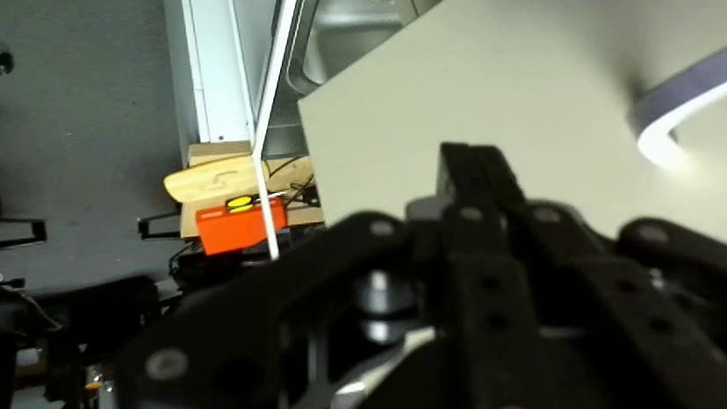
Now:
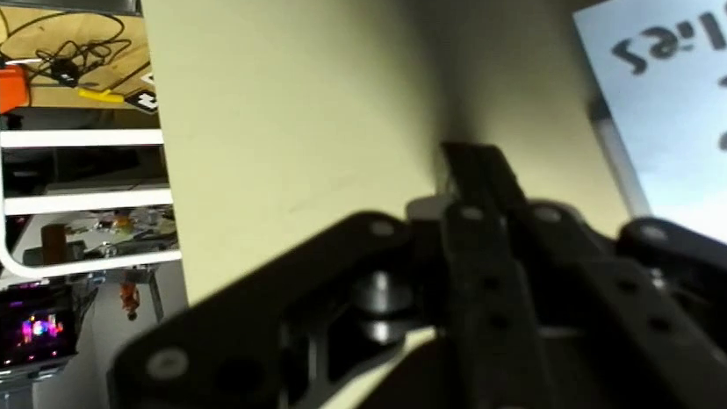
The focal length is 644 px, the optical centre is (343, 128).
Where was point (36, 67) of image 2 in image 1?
[290, 195]
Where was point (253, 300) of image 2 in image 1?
on the gripper
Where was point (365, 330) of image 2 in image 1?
moved
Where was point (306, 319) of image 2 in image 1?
on the gripper
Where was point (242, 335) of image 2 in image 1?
on the gripper
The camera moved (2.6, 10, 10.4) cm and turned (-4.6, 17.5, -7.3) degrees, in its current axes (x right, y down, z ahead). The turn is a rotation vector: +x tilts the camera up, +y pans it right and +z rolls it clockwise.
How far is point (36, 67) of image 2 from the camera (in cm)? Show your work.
In image 1: (290, 195)
Lens distortion: small
Corrected for the turn = (290, 195) rotated by (4.6, -17.5, 7.3) degrees = (76, 125)
Disparity in y = 125 - 67 = 58 px
Pixels from centre = 125 - 128 = -3 px
Depth = (focal length * move down - pixels from centre * move ahead) / disparity = (644 * 10 - (-3) * 10.4) / 58 = (6440 - (-31.2)) / 58 = 6471.2 / 58 = 111.6 cm
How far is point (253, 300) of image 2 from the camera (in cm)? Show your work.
In image 1: it moves with the camera, so can't triangulate
Depth by eye ~ 10.1 cm
